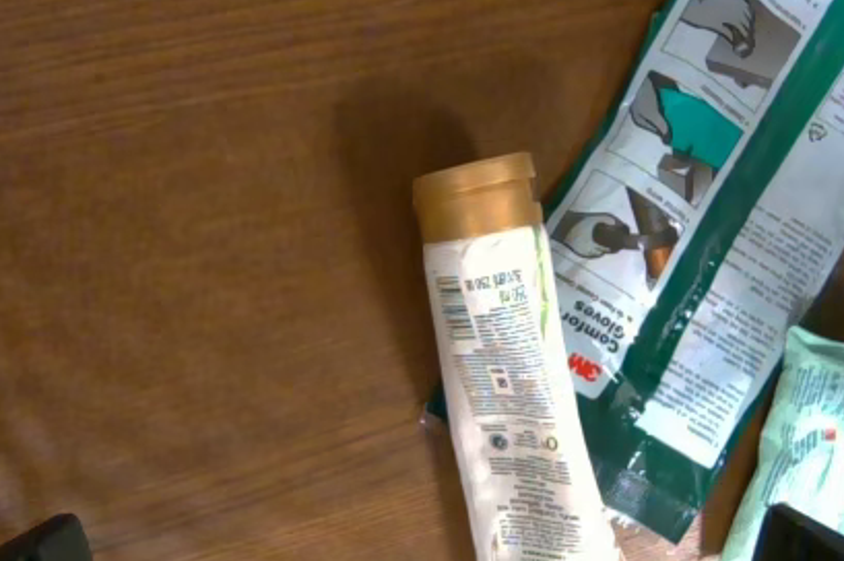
1. Length of the straight line joining the gold cap @ (473, 199) and the green packet @ (826, 473), in cm?
21 cm
2. what length is the gold cap
In cm, please.
4 cm
3. Is the gold cap more than 1.1 cm wide, edge to edge?
yes
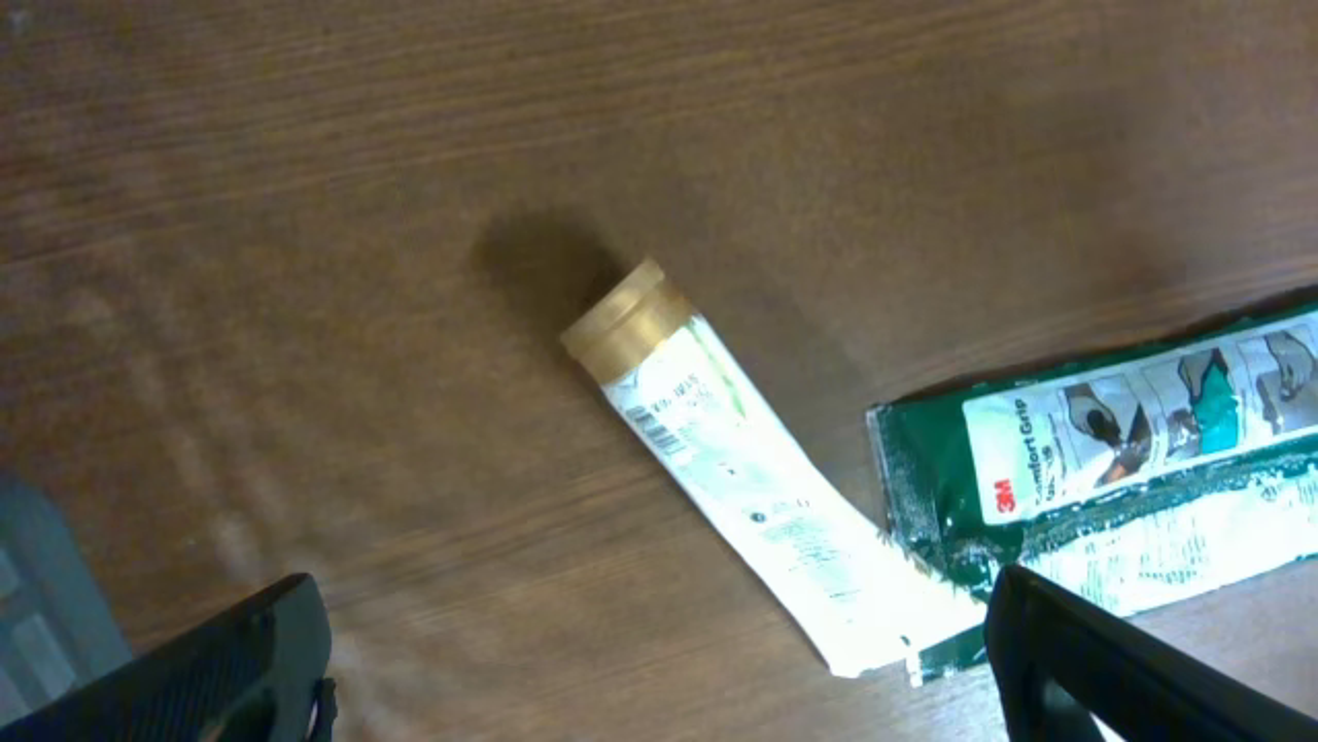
4. Length of the straight line joining the small crinkly green packet @ (1115, 470) and the barcode @ (662, 435), in cm?
23 cm
